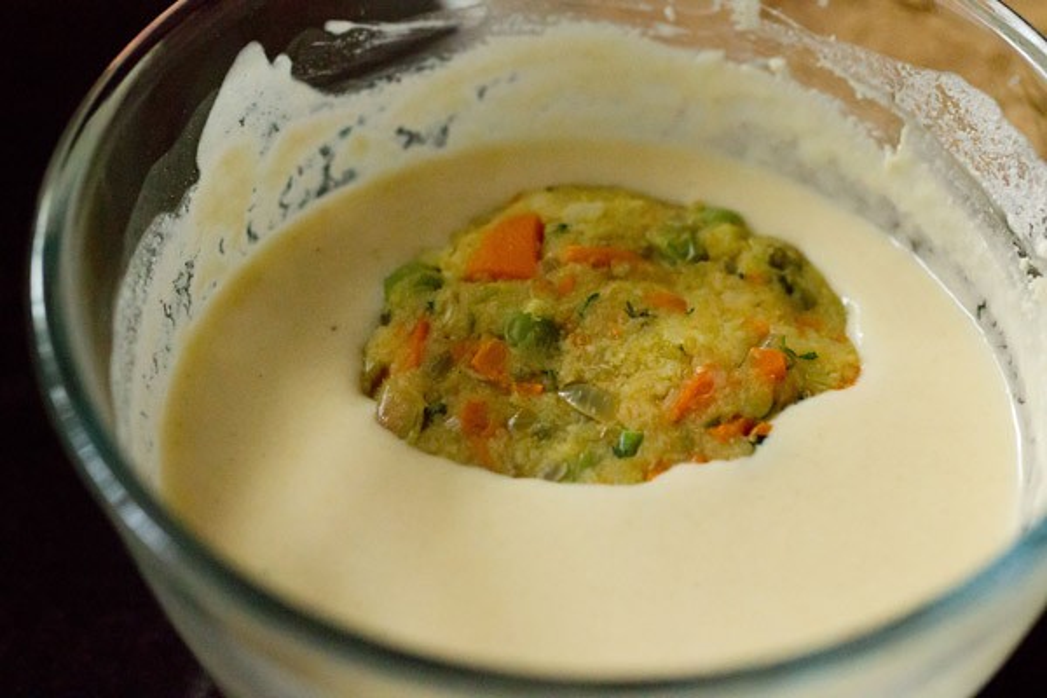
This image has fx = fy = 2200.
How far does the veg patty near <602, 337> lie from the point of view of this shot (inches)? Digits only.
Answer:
12.8
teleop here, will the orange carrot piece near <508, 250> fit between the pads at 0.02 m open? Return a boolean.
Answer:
True
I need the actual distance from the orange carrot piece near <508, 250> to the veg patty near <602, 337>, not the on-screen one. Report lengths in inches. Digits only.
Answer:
0.9
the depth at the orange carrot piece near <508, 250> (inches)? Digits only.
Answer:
13.3
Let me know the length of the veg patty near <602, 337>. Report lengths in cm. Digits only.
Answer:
7.1
